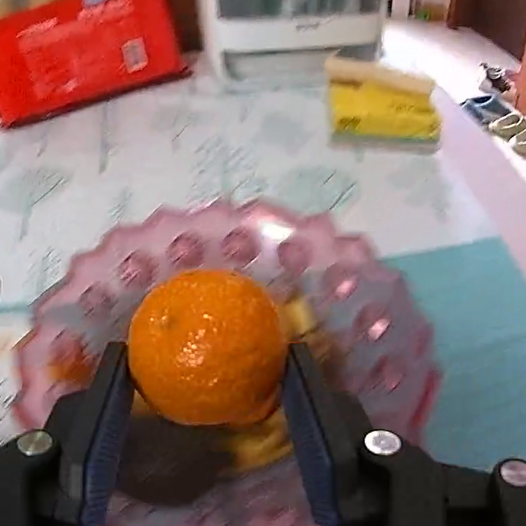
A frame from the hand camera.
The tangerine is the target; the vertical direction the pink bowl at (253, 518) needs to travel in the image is up.
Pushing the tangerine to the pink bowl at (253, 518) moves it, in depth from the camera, farther
